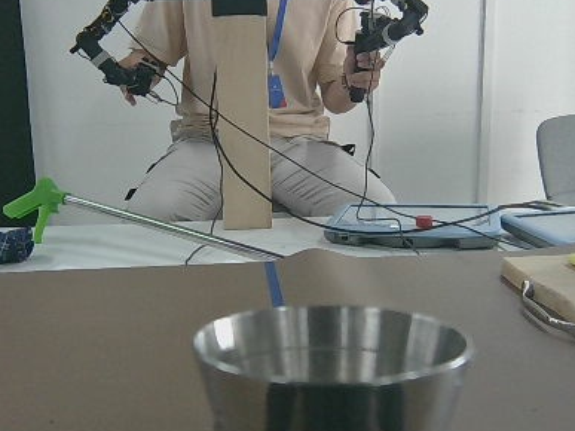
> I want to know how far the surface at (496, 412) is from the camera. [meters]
Approximately 0.396 m
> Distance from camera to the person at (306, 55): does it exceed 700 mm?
Yes
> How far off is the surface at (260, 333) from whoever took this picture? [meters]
Approximately 0.268 m
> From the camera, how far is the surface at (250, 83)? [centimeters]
Approximately 127.6 cm
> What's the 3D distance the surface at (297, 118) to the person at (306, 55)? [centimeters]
Approximately 16.2 cm
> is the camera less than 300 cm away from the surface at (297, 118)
Yes
